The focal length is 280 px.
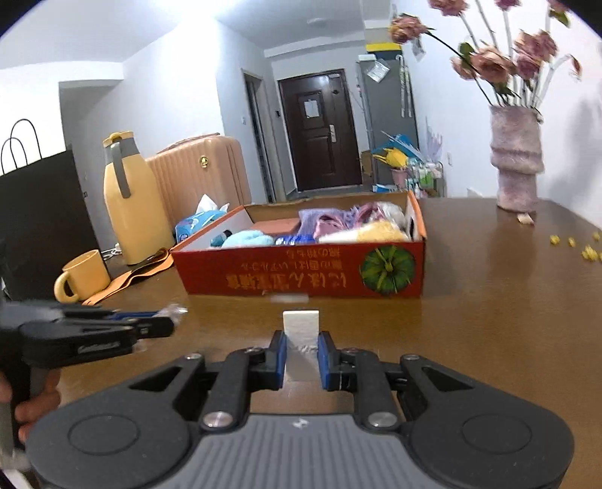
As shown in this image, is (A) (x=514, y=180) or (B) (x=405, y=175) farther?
(B) (x=405, y=175)

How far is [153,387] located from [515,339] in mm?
269

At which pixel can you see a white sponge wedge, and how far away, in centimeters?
[301,323], 13.1 centimeters

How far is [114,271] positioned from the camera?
560mm

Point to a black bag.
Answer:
(42,218)

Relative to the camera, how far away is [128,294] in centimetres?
42.6

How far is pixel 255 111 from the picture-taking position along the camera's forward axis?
134.24 inches

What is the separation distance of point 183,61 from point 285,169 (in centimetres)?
248.9

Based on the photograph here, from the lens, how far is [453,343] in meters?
0.21

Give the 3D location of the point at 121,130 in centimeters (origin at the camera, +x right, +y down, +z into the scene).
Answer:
(-228.5, -179.2, 265.6)

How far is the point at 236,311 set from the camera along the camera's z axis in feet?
1.07

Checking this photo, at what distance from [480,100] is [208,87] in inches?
99.39

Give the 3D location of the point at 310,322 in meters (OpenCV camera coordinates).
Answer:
(0.004, 0.024, 0.131)

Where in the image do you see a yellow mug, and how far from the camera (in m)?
[81,274], 0.424 m

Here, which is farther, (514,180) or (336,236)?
(514,180)

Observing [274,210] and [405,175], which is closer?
[274,210]

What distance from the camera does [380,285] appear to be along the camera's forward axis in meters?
0.29

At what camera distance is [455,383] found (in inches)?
2.75

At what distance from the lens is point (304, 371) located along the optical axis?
130 millimetres

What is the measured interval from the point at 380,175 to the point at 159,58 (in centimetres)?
293.6

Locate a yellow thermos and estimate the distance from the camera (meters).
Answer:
(131, 199), 0.507 meters
